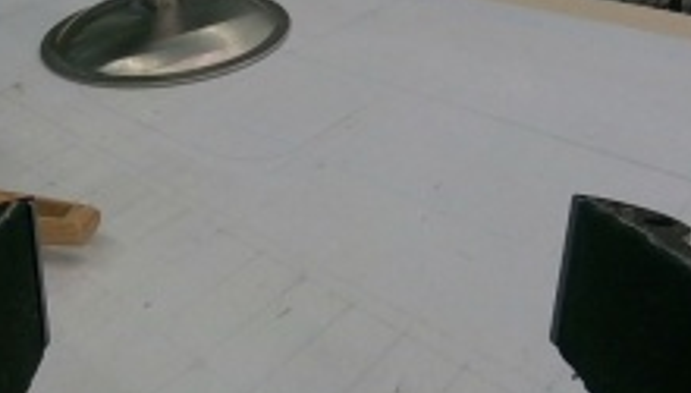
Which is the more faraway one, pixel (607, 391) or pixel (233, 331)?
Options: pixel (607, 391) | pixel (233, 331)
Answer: pixel (233, 331)
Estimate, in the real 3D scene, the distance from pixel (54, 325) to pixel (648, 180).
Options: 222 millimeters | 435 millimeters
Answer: 222 millimeters
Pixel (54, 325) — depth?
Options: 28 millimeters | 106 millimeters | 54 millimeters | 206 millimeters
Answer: 206 millimeters
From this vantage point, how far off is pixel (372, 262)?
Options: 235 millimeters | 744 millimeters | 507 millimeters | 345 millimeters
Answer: 235 millimeters
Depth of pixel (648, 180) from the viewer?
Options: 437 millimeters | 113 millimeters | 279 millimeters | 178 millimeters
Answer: 279 millimeters
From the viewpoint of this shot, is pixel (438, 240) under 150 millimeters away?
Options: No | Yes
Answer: No
